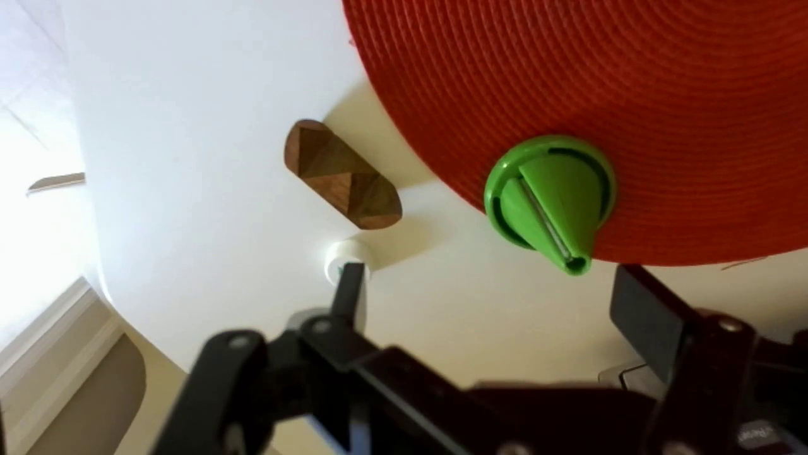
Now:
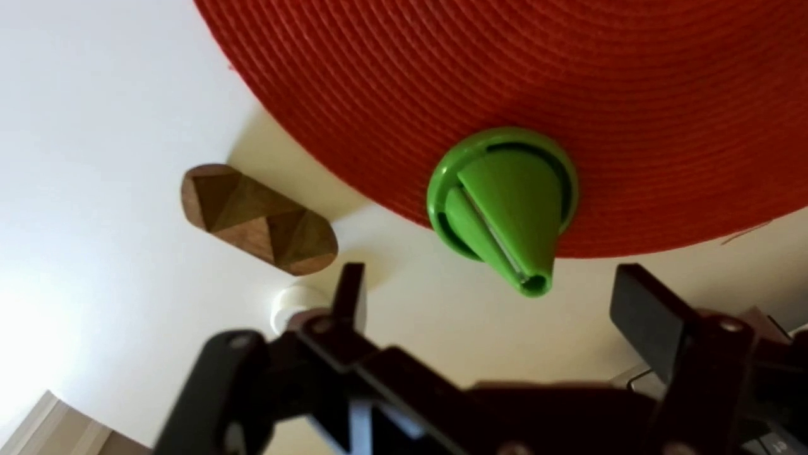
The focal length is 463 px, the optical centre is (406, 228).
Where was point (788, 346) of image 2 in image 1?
on the gripper
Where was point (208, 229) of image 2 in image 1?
[300, 174]
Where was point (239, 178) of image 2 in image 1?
[331, 136]
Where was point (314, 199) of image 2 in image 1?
[389, 166]
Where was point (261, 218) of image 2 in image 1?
[348, 174]
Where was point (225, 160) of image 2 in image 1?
[322, 120]
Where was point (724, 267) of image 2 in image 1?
[719, 290]
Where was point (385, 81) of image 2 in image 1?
[475, 78]
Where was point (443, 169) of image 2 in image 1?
[506, 161]
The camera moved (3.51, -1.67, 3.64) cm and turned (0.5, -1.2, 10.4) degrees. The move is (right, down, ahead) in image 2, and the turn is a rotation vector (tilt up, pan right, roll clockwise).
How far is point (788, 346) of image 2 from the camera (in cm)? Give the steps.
Match in image 1: it moves with the camera, so can't triangulate
Estimated depth ~ 11.3 cm
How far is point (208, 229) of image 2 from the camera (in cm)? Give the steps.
Match in image 1: (300, 174)
Lens distortion: small
With the camera's turn undone = (300, 174) rotated by (-0.5, 1.2, -10.4) degrees = (303, 197)
Disparity in x = 303 - 208 = 95 px
Pixels from centre = 303 - 406 = -103 px
Depth = (focal length * move right - pixels from centre * move ahead) / disparity = (463 * 3.51 - (-103) * 3.64) / 95 = (1625.13 - (-374.92)) / 95 = 2000.05 / 95 = 21.1 cm
